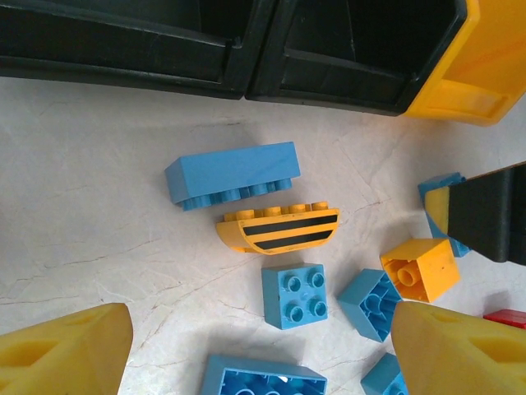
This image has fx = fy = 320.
If a gradient fades the image to black at its top edge, which of the blue brick at [294, 296] or the blue square lego at [384, 380] would be dimmed more?
1. the blue brick
2. the blue square lego
1
In a mirror-image copy of this picture, where would the blue brick at [294, 296] be relative to the blue square lego at [384, 380]: right or left?
1. right
2. left
1
To bring the blue square lego at [384, 380] and the gripper together by moving only the gripper, which way should it go in the camera view: left or right?
1. left
2. right
2
For a person standing opposite the camera and facing it, which side of the long blue lego at [203, 180] is the blue brick at [294, 296] on from their point of view, right or left?
1. right
2. left
2
